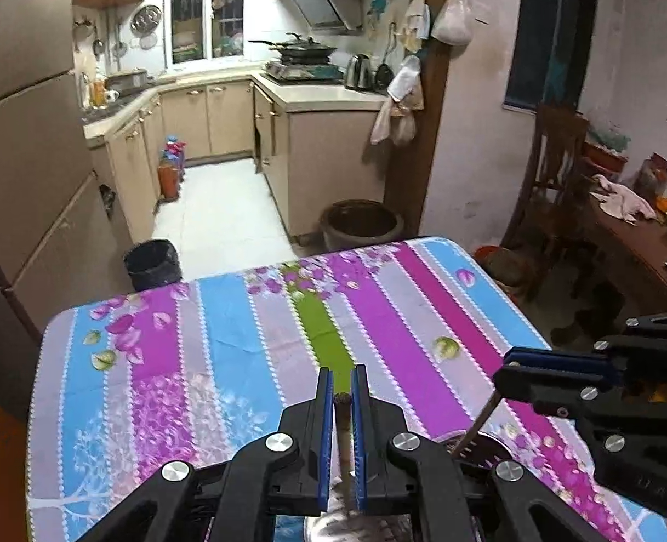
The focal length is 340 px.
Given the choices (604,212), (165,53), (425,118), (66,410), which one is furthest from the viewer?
(165,53)

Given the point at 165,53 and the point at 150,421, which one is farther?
the point at 165,53

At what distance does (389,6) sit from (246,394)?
183.2 cm

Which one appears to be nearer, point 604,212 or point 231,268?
point 604,212

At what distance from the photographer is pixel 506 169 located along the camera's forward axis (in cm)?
157.2

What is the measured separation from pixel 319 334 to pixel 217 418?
181 mm

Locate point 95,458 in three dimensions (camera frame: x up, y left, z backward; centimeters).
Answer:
(-21.9, 28.8, -28.1)

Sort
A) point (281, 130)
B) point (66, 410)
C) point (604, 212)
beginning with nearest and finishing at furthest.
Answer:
point (66, 410), point (604, 212), point (281, 130)

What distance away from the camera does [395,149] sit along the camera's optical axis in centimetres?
156.9

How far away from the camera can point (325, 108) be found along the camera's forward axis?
139.5 centimetres

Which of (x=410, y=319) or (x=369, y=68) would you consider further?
(x=369, y=68)

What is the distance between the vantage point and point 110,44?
1.991 metres

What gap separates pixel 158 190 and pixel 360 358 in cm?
224.5

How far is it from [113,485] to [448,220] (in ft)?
5.576

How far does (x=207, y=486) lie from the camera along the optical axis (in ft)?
0.214

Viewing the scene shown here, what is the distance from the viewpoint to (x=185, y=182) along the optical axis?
2512 mm

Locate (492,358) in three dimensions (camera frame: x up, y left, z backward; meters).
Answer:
(-0.124, -0.229, -0.438)

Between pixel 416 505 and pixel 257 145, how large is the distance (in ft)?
8.622

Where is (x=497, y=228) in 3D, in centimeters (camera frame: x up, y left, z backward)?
(26.4, -97.9, -184.0)

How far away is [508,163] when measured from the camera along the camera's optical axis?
5.085ft

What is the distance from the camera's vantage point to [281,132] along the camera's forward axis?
5.133 feet

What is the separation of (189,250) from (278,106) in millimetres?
944

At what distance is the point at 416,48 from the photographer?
113.4cm
